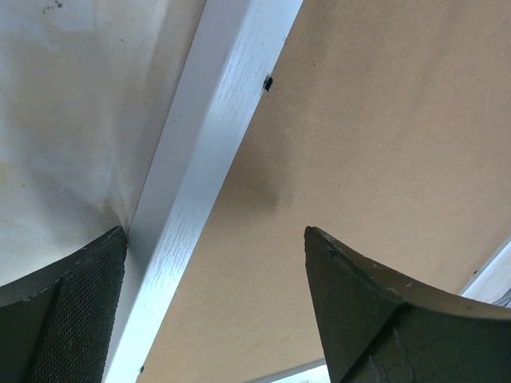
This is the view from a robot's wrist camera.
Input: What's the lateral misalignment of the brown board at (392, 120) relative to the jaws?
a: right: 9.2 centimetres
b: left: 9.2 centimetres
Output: a
